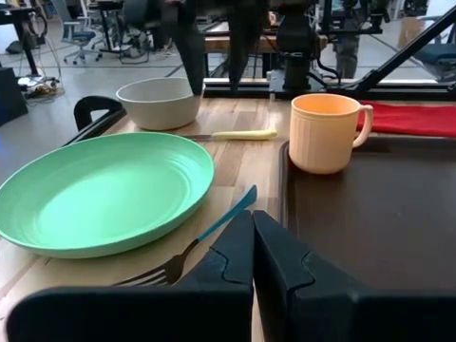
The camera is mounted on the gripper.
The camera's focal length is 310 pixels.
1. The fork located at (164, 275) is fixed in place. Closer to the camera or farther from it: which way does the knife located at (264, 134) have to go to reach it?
Closer
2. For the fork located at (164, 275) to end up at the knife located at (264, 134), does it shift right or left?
Right
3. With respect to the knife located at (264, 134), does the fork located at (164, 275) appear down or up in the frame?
Down
